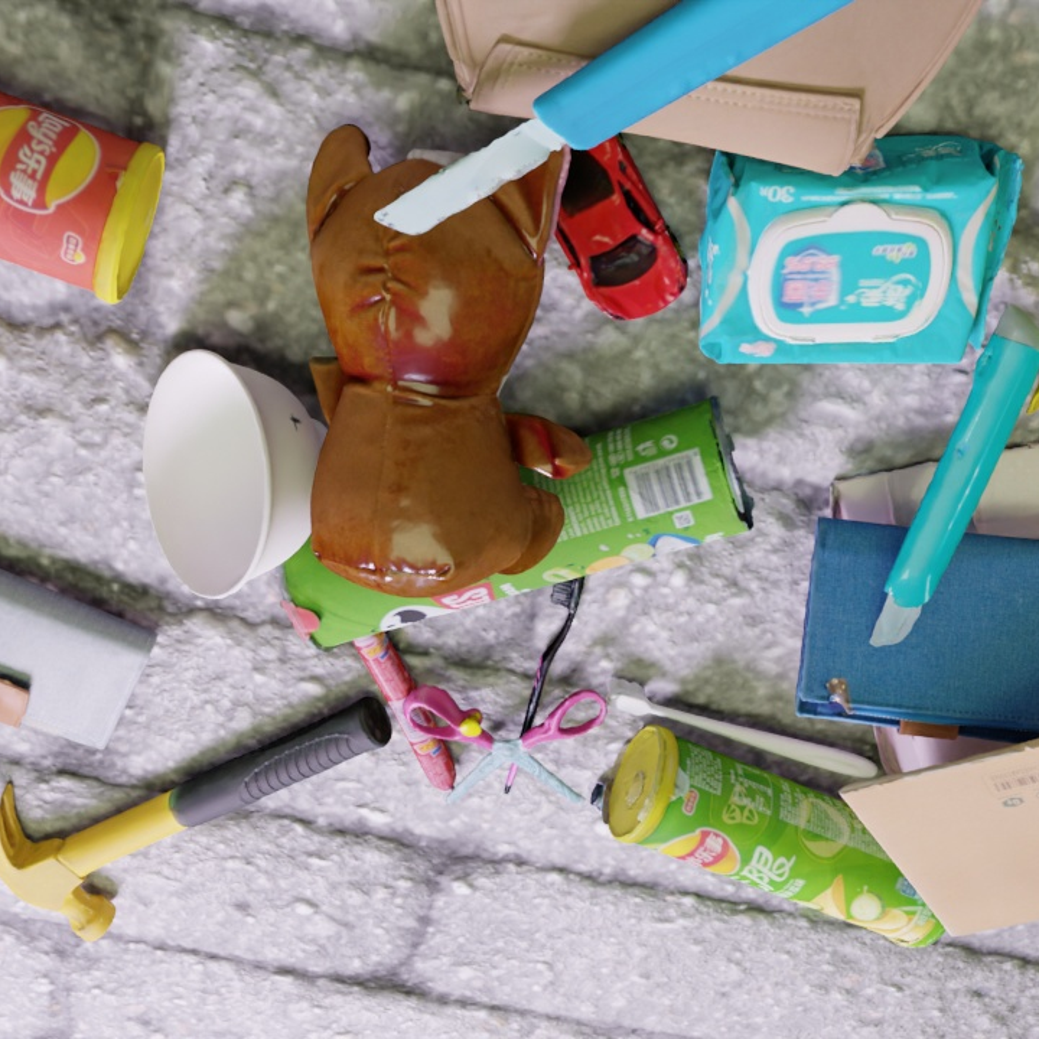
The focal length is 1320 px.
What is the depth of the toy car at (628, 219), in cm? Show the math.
Edges: (572, 152), (657, 312)
True size ≈ 8.1 cm
Apparent size = sqrt((657 - 572)^2 + (312 - 152)^2) = 181 px
Distance = focal length * true size / apparent size = 1320 * 8.1 / 181 = 59.1 cm
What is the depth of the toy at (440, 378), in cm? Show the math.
Edges: (425, 160), (434, 596)
True size ≈ 19.0 cm
Apparent size = sqrt((434 - 425)^2 + (596 - 160)^2) = 436 px
Distance = focal length * true size / apparent size = 1320 * 19.0 / 436 = 57.5 cm
